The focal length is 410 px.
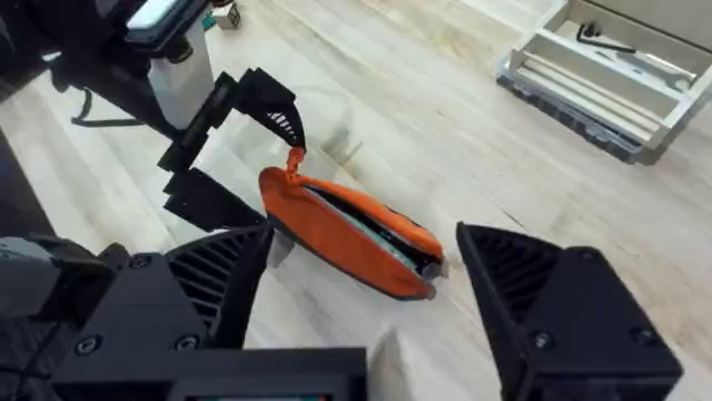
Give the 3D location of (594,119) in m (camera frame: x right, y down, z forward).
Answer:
(0.267, -0.085, 0.464)

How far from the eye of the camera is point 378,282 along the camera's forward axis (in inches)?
17.58

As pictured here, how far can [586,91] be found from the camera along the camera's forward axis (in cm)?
46.6

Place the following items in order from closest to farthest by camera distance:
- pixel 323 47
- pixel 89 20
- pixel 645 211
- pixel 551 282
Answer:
1. pixel 551 282
2. pixel 89 20
3. pixel 645 211
4. pixel 323 47

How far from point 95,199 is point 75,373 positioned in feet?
2.00

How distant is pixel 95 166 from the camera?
2.104 feet

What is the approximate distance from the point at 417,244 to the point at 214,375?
0.32 m

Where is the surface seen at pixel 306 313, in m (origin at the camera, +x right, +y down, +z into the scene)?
(-0.063, 0.139, 0.474)

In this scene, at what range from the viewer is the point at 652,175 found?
45.9 centimetres

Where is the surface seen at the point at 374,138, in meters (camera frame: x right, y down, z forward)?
(0.018, -0.076, 0.557)

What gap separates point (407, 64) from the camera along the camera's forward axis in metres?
0.60

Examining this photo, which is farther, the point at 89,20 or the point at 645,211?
the point at 645,211

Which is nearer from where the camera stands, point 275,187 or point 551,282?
point 551,282

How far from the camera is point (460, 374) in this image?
1.360ft

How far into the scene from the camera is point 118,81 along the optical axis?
1.122ft

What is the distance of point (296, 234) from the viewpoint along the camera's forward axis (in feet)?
1.58

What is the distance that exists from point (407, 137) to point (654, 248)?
11.98 inches

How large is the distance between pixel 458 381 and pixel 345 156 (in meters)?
0.30

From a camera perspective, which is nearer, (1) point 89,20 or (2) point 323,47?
(1) point 89,20

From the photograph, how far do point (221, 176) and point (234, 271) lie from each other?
465 millimetres

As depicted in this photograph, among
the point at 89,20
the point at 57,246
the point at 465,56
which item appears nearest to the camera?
the point at 89,20

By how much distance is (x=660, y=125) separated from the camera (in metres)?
0.40

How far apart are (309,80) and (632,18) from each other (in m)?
0.42
